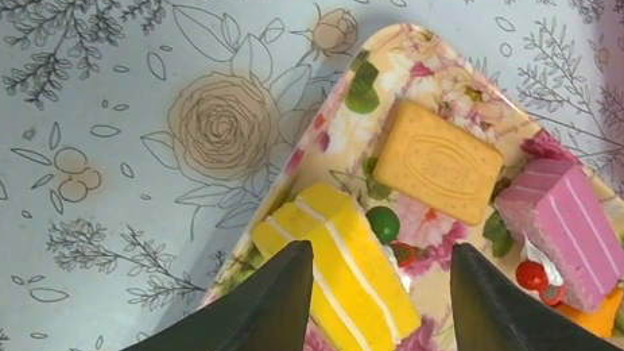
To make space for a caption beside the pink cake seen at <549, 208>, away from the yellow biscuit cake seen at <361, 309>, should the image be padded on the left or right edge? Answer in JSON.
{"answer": "right"}
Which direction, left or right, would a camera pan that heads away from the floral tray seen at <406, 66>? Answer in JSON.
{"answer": "left"}
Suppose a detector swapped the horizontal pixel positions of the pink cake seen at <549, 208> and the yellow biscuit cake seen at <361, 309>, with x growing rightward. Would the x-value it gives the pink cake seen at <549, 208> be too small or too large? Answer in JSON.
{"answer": "too small"}
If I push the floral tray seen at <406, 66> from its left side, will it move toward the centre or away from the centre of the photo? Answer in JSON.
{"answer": "away from the centre"}
